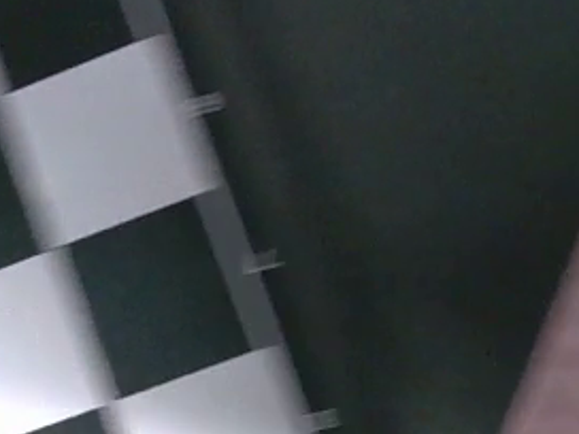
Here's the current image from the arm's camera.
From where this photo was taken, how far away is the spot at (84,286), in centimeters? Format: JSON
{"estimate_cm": 15.5}
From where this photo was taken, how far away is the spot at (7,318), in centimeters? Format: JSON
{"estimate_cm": 15.4}
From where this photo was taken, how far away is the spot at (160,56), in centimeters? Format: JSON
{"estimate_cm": 16.1}
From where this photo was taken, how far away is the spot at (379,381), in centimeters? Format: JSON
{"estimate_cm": 17.0}
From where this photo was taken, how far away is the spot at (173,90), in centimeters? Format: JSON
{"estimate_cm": 16.0}
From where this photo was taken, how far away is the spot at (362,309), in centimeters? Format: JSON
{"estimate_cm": 17.2}
